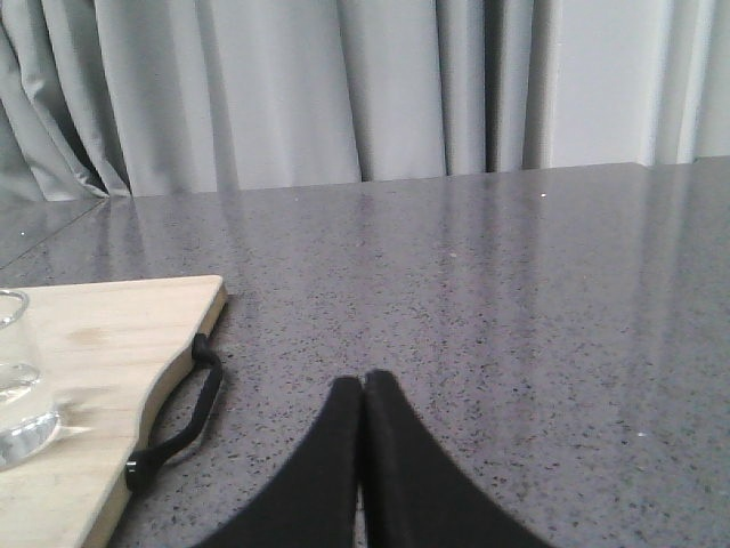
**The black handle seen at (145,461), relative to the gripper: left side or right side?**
Left.

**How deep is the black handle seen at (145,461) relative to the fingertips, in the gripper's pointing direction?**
8.9 centimeters.

